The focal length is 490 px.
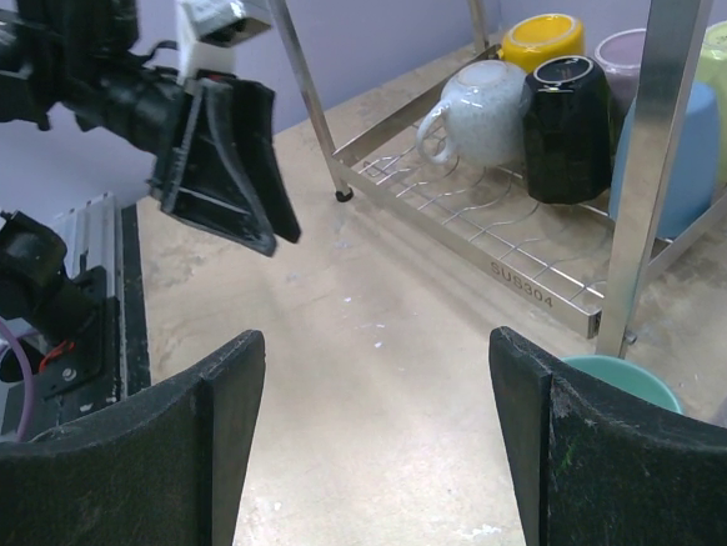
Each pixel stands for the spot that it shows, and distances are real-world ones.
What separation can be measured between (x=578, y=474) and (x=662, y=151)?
0.663 ft

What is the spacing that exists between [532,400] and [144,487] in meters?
0.077

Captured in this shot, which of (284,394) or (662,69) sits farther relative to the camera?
(284,394)

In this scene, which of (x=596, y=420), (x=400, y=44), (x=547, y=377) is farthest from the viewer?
(x=400, y=44)

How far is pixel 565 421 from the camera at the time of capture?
0.087 meters

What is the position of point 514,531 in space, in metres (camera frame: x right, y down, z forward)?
(0.103, 0.178, 0.328)

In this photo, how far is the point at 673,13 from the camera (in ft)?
0.620

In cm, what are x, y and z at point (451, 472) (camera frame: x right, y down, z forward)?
(6.7, 15.2, 36.7)

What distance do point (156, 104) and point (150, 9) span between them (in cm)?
42.6

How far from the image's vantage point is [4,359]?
23.23 inches

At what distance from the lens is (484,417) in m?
0.389

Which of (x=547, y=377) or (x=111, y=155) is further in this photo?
(x=111, y=155)

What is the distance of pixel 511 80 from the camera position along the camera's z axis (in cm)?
47.4

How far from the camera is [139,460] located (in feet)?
0.238

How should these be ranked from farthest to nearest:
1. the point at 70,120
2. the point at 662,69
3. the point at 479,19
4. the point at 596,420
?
the point at 70,120 > the point at 479,19 > the point at 662,69 > the point at 596,420

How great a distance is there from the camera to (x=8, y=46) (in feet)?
1.102

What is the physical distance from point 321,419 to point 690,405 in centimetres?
29.2

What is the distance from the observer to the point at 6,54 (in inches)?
13.23

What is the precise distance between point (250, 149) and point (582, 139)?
27.6cm

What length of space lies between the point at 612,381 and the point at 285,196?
0.279m

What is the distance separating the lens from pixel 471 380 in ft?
1.360

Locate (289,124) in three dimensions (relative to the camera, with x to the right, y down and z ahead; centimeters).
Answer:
(-12.5, -25.0, 83.5)

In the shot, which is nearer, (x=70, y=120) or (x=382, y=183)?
(x=382, y=183)
